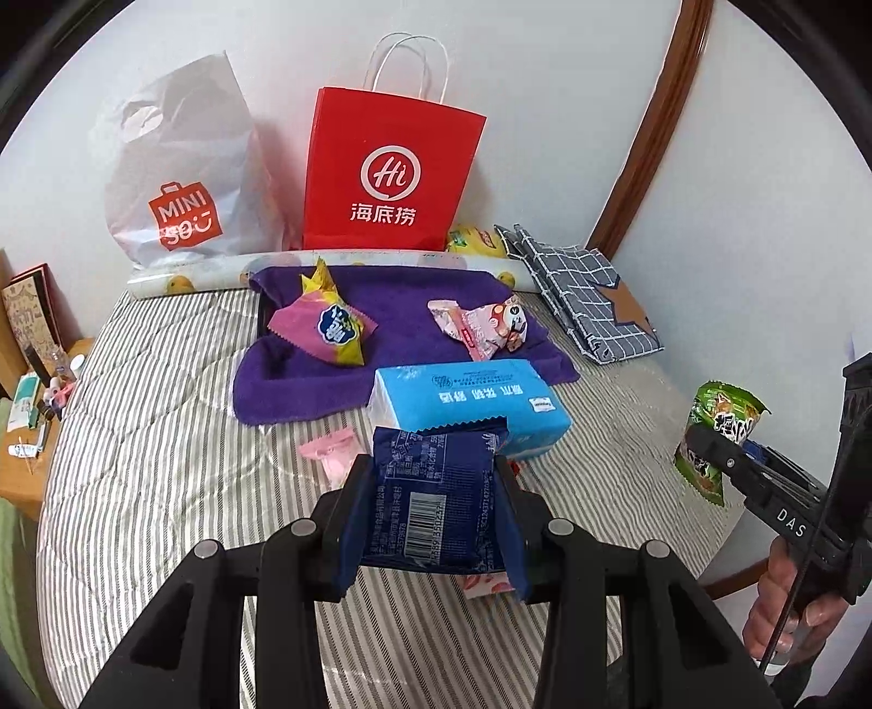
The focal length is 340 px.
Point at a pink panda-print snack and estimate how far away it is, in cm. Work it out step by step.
Pixel: (484, 326)
Opposite edges: (441, 331), (527, 328)
Span in the image = √((527 - 441)² + (331 - 328)²) = 86 px
Real span ≈ 10.2 cm
Depth = focal length · real span / span in the image = 340 · 10.2 / 86 = 40.3 cm
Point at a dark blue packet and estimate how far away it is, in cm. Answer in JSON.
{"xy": [436, 507], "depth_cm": 10.3}
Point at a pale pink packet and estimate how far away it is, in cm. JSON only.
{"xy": [332, 452], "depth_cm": 23.8}
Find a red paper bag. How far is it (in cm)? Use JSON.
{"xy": [390, 174], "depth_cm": 40.1}
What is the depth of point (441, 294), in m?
0.47
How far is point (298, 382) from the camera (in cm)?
25.9
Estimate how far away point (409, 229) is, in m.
0.47
